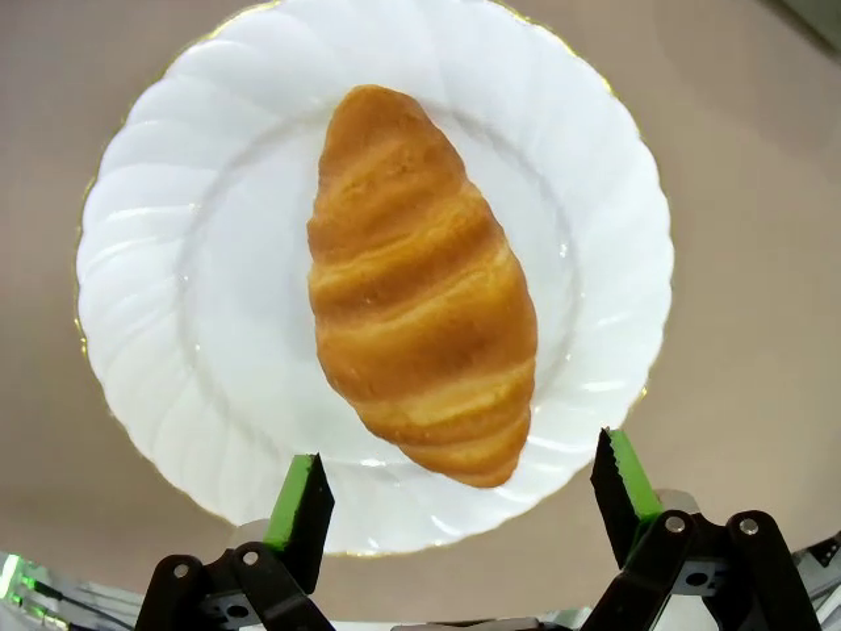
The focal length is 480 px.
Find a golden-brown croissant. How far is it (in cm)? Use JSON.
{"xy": [418, 292], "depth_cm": 12.6}
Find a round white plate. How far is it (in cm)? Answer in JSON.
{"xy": [170, 264], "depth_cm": 14.4}
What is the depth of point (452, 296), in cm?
12.5
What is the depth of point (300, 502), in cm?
11.2
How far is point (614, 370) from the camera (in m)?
0.19
